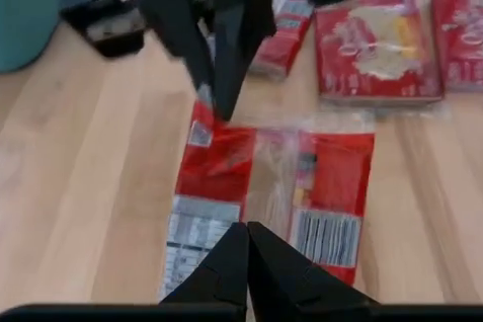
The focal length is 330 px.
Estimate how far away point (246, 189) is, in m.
0.181
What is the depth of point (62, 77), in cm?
36.7
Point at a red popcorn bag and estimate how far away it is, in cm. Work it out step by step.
Pixel: (375, 55)
Opposite edges: (317, 57), (432, 49)
Apparent span = sqrt((432 - 317)^2 + (57 - 49)^2) = 115 px
True span: about 10.9 cm
Depth = focal length * true span / apparent span = 330 * 10.9 / 115 = 31.3 cm
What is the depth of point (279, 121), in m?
0.300
